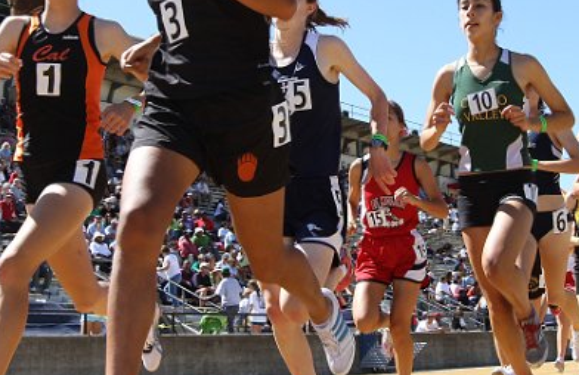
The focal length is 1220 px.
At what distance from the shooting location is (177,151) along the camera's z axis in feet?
15.2

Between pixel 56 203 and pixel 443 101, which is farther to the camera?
pixel 443 101

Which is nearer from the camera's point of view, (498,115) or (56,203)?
(56,203)

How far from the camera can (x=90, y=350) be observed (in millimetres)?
17196

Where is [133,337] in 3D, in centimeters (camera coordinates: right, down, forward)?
(-53, 51, 420)

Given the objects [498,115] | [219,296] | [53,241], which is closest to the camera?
[53,241]

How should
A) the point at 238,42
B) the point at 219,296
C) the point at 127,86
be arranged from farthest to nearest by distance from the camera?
the point at 127,86 > the point at 219,296 > the point at 238,42

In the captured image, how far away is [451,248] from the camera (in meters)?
42.0

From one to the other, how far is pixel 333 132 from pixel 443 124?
2.66ft

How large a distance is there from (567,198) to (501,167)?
6.11 metres

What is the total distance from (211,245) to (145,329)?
2503 cm

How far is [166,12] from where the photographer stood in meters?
4.82

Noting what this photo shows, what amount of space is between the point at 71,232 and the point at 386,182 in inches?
64.0

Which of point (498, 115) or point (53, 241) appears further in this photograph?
point (498, 115)

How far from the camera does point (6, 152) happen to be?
2959cm

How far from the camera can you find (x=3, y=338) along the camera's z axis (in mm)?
5545

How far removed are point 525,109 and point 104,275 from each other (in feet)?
49.0

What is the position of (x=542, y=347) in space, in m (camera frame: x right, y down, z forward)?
(1.73, 1.10, 8.28)

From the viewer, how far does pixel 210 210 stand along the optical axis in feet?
113

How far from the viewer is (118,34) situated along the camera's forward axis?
6326 mm

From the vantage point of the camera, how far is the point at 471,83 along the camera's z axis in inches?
308

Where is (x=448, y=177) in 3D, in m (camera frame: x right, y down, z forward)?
(7.45, -0.45, 56.89)

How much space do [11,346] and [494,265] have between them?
3004 millimetres
